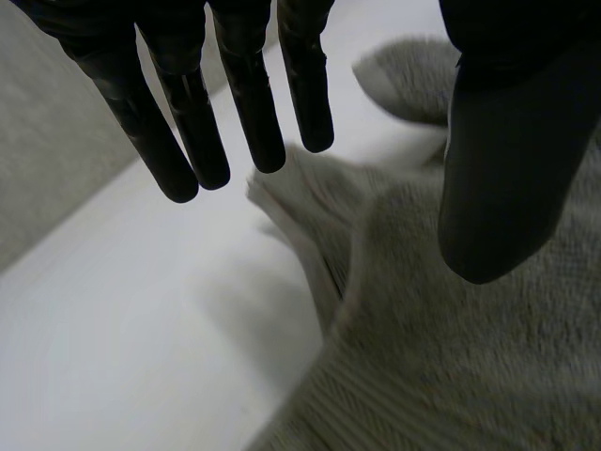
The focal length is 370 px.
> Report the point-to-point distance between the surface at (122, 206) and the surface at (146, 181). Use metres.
0.052 m
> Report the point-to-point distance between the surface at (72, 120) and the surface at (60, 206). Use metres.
0.139 m
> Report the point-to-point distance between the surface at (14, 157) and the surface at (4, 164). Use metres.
0.017 m
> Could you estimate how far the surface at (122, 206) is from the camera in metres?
0.523 m
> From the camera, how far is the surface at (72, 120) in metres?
0.580 m
